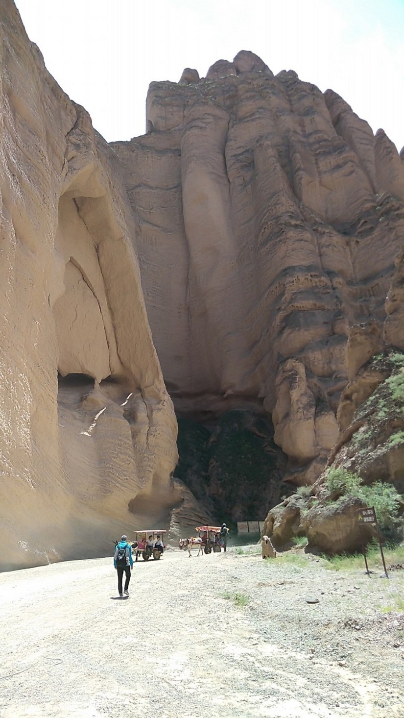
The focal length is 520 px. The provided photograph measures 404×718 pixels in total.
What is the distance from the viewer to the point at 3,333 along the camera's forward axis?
13922mm

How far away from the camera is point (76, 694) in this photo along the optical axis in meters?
3.38

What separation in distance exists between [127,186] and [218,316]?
12.8 meters

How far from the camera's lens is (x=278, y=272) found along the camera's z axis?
107 ft

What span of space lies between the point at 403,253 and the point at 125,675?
1217 cm

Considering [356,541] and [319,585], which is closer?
[319,585]

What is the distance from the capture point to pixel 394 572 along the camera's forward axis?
6625 millimetres

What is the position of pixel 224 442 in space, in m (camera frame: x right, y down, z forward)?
(1.32, 4.90, 30.58)

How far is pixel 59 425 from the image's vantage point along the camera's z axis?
1825 cm

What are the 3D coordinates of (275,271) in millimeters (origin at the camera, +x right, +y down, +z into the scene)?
(4634, -5462, 32750)

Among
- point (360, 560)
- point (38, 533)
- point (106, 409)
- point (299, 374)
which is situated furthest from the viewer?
point (299, 374)

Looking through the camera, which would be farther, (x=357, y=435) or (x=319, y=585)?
(x=357, y=435)

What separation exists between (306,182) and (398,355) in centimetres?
2717

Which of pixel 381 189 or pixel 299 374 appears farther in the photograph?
pixel 381 189

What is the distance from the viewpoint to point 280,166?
36.2 metres

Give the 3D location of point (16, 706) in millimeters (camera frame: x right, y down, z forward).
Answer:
(-1157, 2174, 3268)

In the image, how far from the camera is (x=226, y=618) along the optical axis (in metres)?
5.30

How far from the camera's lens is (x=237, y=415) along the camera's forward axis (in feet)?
105

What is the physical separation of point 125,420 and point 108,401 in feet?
3.61

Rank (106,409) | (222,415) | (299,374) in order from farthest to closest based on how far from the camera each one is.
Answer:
(222,415), (299,374), (106,409)

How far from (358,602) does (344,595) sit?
0.44 meters

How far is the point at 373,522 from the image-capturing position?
6785mm

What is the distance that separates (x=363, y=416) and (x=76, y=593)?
6.91m
